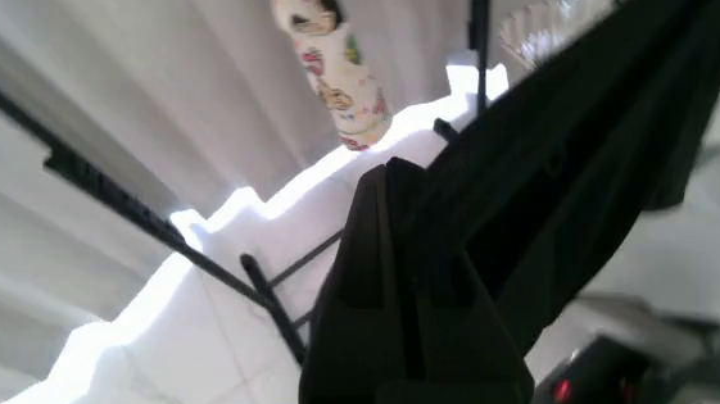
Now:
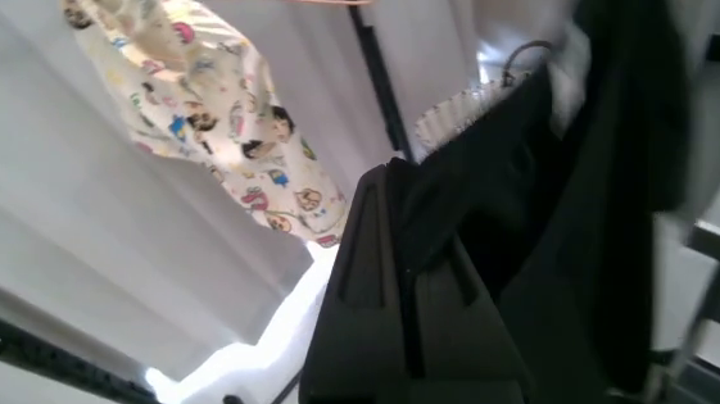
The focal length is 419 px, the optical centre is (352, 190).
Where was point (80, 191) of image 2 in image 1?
[125, 15]
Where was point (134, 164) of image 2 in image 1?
out of view
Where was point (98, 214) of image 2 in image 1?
[141, 45]
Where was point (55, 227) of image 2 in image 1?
[97, 48]
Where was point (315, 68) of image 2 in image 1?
out of view
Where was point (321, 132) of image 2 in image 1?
[385, 9]
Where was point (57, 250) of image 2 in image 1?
[97, 73]
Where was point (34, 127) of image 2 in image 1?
out of view
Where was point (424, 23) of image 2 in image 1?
out of view
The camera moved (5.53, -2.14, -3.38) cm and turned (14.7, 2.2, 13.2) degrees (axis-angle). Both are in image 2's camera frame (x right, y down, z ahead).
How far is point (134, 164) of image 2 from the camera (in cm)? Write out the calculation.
Same point in image 1: out of view, so can't triangulate
Depth ≈ 94.4 cm
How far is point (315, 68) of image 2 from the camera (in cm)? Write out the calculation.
Same point in image 1: out of view, so can't triangulate
Depth ≈ 113.8 cm
